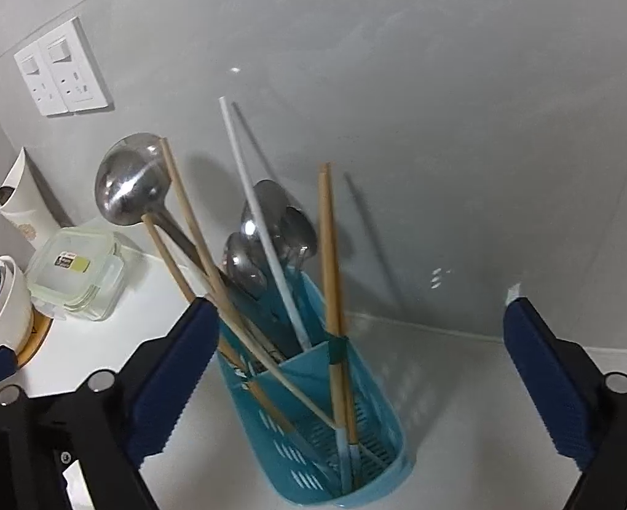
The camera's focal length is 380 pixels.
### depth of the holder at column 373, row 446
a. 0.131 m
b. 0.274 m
b

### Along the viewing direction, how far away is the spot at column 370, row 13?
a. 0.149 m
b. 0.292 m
a

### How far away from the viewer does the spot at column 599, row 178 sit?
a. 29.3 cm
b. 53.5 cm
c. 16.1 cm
c

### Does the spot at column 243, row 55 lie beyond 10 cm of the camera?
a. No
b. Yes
b

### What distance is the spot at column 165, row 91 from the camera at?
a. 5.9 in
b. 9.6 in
b

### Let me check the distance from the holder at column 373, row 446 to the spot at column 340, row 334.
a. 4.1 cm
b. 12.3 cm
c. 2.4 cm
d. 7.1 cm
b

